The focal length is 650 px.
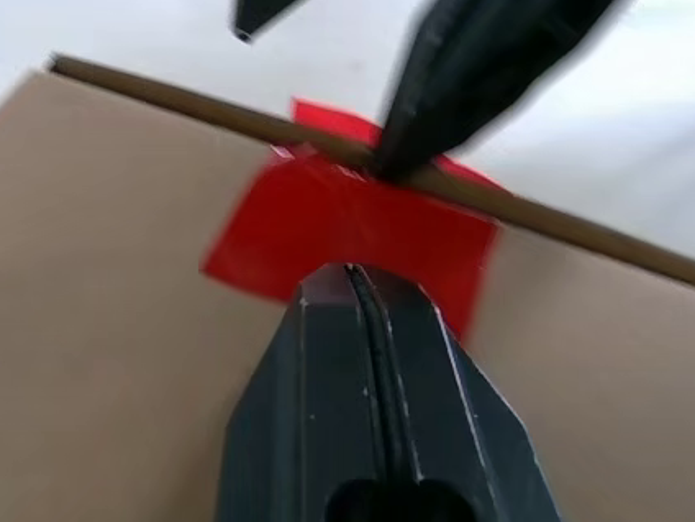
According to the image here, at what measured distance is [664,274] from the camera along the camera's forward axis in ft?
0.42

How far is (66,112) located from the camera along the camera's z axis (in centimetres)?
11.9

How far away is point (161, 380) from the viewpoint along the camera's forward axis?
0.303 feet

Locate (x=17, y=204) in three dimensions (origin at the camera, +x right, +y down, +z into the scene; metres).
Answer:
(-0.056, -0.010, 0.106)

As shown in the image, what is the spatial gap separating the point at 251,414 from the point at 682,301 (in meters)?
0.08

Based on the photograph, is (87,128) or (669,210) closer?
(87,128)

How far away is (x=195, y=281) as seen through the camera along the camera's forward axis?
0.341 feet

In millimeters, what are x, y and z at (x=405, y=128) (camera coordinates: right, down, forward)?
(11, -25, 125)

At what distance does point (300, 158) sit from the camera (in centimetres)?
11.8

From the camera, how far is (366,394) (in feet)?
0.21

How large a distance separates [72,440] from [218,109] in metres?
0.07

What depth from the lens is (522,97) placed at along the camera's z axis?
0.12m

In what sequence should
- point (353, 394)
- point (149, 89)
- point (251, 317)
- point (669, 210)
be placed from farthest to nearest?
point (669, 210) > point (149, 89) > point (251, 317) > point (353, 394)

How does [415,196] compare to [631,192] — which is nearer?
[415,196]

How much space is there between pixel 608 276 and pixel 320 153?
55mm

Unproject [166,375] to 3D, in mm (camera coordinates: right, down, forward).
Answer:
(-26, 17, 93)

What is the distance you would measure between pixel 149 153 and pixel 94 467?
0.185 feet

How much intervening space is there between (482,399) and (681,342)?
57 millimetres

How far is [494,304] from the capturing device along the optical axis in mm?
109

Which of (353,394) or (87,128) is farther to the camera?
(87,128)

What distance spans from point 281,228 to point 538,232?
4.7cm

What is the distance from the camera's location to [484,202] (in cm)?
12.9

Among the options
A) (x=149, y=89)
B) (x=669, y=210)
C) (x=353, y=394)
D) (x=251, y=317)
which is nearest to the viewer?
(x=353, y=394)
